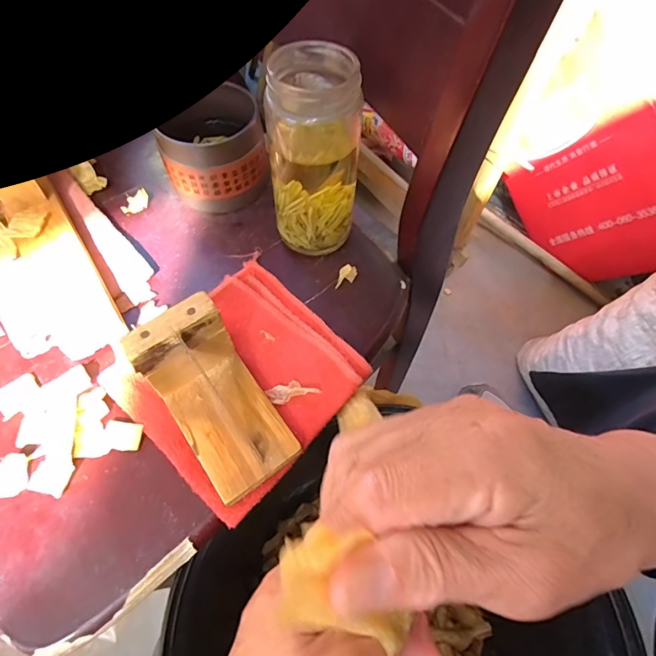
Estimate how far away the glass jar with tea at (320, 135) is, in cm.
33.3
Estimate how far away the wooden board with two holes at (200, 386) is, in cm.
26.9
